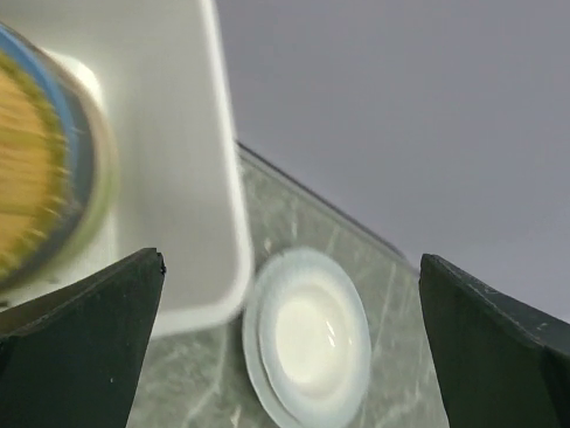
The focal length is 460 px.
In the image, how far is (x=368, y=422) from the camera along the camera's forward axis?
1.995ft

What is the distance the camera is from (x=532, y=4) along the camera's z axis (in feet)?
1.144

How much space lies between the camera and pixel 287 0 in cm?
38.7

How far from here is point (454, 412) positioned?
11.0cm

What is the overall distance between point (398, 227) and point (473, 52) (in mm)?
344

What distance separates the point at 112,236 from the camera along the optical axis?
1.313ft

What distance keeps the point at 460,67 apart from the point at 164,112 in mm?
271

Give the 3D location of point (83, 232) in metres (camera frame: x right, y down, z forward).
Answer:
(-0.149, 0.013, 0.346)

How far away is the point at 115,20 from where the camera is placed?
0.384m

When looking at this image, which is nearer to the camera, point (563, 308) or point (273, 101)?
point (273, 101)

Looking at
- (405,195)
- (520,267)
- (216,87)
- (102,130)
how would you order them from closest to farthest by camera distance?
(216,87), (102,130), (405,195), (520,267)

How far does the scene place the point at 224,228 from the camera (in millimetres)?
314

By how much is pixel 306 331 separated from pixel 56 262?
30.2 cm

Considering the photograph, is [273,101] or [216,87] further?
[273,101]

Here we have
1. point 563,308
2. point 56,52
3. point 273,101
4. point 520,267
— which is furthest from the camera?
point 563,308

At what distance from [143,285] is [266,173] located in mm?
470

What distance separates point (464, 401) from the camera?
103mm

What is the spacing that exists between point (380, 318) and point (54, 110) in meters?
0.534

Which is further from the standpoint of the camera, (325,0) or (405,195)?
(405,195)

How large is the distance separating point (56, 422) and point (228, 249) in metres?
0.218

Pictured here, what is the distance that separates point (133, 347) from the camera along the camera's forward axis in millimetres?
127

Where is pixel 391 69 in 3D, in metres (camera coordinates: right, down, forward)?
(0.103, -0.139, 0.434)

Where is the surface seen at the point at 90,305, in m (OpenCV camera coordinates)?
(-0.043, 0.020, 0.102)
